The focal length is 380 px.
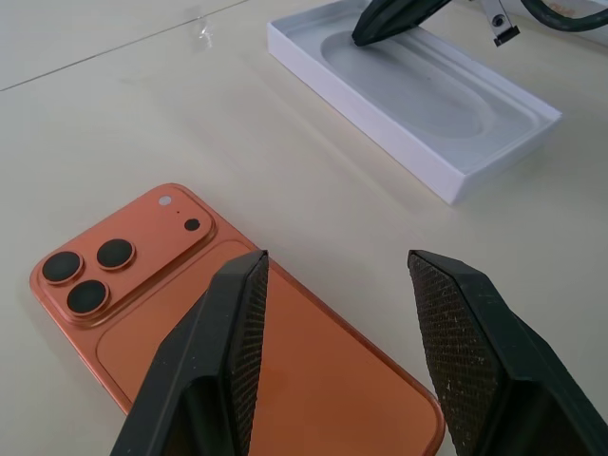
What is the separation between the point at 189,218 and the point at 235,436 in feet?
0.398

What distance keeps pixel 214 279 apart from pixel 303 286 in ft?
0.285

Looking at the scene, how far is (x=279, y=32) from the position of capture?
0.806 feet

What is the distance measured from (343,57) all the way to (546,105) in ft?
0.445

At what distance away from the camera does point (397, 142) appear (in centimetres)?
20.6

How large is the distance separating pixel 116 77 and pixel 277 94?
111mm

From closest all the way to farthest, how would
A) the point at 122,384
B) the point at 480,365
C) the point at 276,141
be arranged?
the point at 480,365 < the point at 122,384 < the point at 276,141

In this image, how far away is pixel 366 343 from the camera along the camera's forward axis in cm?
14.0

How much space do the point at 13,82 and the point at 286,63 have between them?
7.10 inches

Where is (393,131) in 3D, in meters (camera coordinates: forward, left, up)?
(0.203, -0.048, 0.053)

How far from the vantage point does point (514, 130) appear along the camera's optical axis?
8.99 inches

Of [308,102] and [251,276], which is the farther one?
[308,102]

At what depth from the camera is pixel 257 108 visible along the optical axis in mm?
237

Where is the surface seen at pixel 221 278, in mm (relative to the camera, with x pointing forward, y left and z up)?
(77, 17, -10)

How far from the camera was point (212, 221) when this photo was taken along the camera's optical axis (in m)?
0.170

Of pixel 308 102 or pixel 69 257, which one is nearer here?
pixel 69 257

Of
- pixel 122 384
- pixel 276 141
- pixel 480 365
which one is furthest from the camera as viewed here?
pixel 276 141

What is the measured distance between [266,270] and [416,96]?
7.85 inches

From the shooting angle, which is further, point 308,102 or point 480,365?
point 308,102

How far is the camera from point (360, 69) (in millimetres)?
263

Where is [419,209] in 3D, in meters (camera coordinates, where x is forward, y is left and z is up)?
(0.197, -0.060, 0.010)

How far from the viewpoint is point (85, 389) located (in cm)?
14.2

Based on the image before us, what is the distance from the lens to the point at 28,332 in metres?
0.154
